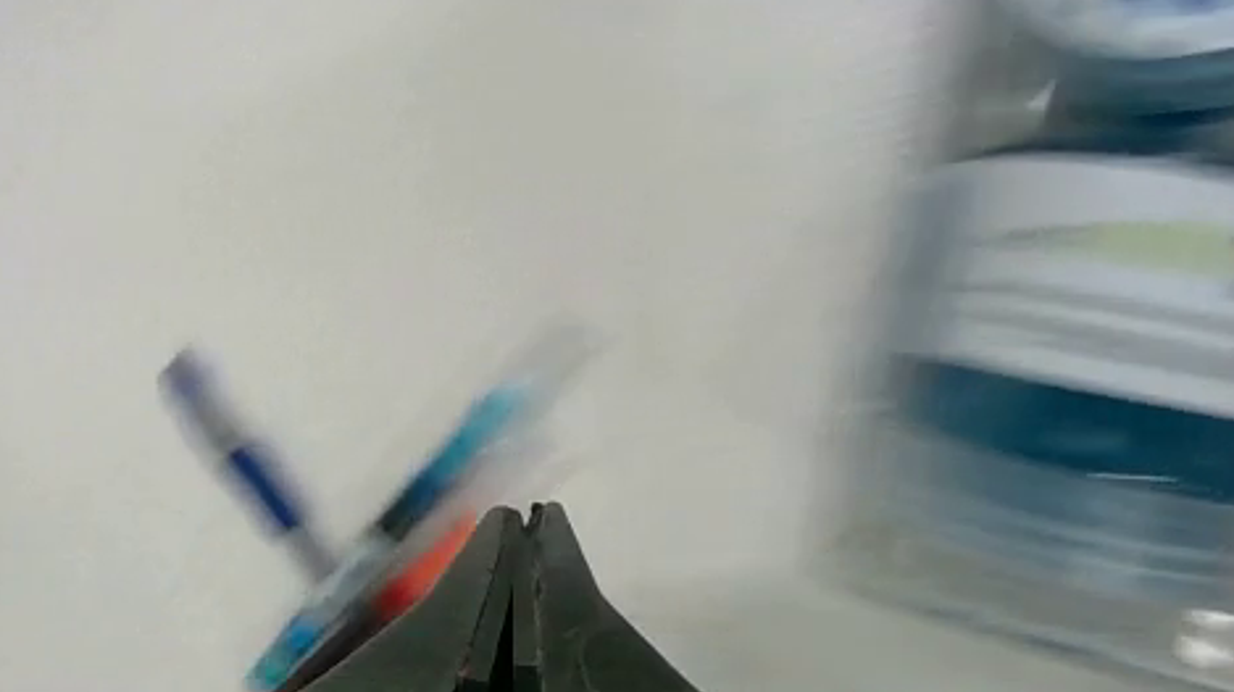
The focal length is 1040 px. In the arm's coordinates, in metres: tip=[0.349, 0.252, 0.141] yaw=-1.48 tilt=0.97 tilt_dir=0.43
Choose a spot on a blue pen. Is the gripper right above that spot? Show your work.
Blue pen: pixel (248, 461)
Going straight down, the gripper lands at: (749, 477)
Offset right in the image ≈ -0.151 m
Offset up in the image ≈ 0.002 m
Image right, in the arm's axes = (cos(yaw), sin(yaw)) = (cos(-1.48), sin(-1.48)) = (0.091, -0.996)
Image up, in the arm's axes = (-sin(yaw), cos(yaw)) = (0.996, 0.091)
Move = offset right * image right + offset up * image up = -0.151 * (0.091, -0.996) + 0.002 * (0.996, 0.091) = (-0.012, 0.151) m
Goal = tip + move = (0.349, 0.252) + (-0.012, 0.151) = (0.337, 0.403) m
Distance to move = sqrt((-0.012)^2 + 0.151^2) = 0.151 m
Lined up (within 0.02 m)? 0.151 >= 0.02, so no
